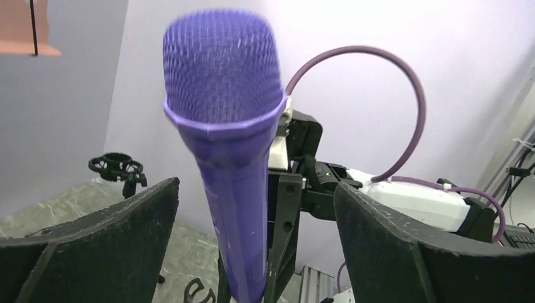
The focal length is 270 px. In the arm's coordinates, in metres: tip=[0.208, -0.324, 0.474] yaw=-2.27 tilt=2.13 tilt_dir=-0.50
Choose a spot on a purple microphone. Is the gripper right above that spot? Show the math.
Purple microphone: at (225, 100)
Spot straight below the gripper: (241, 225)
Gap right in the picture ≈ -0.022 m
Gap up in the picture ≈ -0.045 m (measured in the arm's xy plane; from this camera angle, the point appears above the landing spot)
Picture right, in the arm's axes = (cos(yaw), sin(yaw)) = (cos(-2.27), sin(-2.27)) = (-0.644, -0.765)
Picture up, in the arm's axes = (-sin(yaw), cos(yaw)) = (0.765, -0.644)
Move = gap right × picture right + gap up × picture up = -0.022 × (-0.644, -0.765) + (-0.045) × (0.765, -0.644) = (-0.020, 0.046) m
New position = tip + move = (0.208, -0.324) + (-0.020, 0.046) = (0.188, -0.278) m
Distance to move = √((-0.020)² + 0.046²) = 0.050 m
Lined up (within 0.02 m)? 0.050 ≥ 0.02, so no
